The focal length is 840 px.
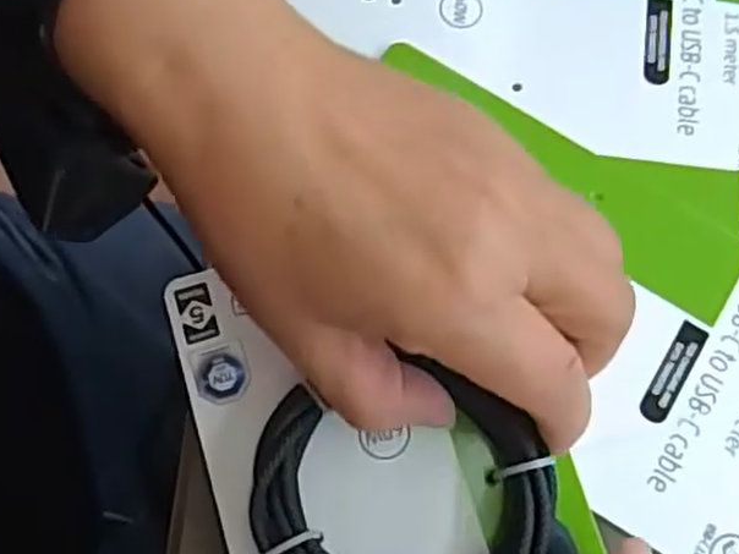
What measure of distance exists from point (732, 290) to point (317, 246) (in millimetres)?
148

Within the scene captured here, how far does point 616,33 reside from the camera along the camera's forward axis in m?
0.287

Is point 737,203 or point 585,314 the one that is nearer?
point 585,314

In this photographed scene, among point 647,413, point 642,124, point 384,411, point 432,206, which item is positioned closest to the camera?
point 432,206

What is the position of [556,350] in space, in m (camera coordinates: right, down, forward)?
(0.045, 0.018, 0.199)

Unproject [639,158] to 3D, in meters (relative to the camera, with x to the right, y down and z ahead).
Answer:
(0.090, -0.039, 0.274)

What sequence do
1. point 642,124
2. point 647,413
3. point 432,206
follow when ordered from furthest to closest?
point 642,124 > point 647,413 > point 432,206

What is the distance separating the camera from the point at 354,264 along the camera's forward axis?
18.4cm

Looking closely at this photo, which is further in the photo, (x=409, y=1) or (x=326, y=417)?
(x=409, y=1)

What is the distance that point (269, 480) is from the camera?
0.742 feet

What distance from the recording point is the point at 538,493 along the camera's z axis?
224 mm

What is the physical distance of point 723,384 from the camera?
254 mm

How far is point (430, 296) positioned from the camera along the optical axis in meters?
0.182

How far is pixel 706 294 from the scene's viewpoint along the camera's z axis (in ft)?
0.859

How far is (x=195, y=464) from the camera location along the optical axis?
0.242 m

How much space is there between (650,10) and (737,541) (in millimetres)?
178

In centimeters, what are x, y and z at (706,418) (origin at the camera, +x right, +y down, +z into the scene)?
(10.3, 4.3, 25.1)

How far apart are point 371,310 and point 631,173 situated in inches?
5.01

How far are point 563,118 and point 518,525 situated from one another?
13.4 cm

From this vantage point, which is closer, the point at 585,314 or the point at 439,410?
the point at 585,314

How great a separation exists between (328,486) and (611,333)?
8.9 cm

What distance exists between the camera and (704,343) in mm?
257

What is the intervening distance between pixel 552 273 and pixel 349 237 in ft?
0.164
